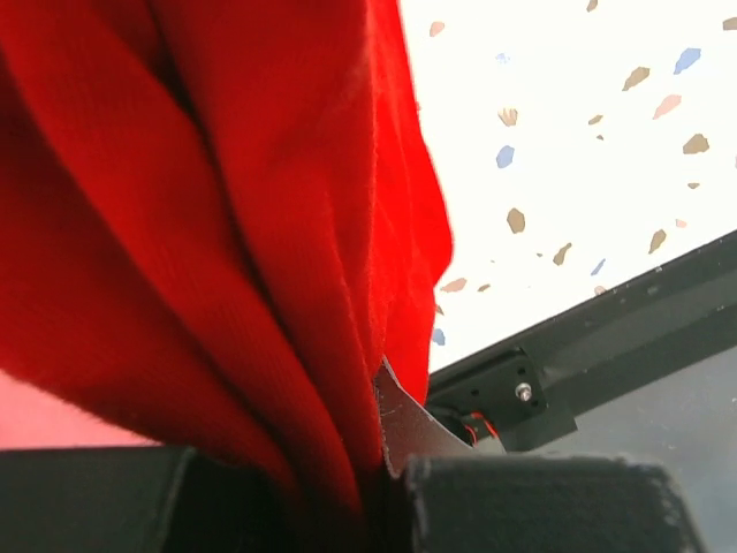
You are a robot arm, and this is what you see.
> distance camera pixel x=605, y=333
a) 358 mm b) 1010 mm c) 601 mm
a
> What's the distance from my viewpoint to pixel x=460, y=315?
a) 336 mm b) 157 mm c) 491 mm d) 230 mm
a
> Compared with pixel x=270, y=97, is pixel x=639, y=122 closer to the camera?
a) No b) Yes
a
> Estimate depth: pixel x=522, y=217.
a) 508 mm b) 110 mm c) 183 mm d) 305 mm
d
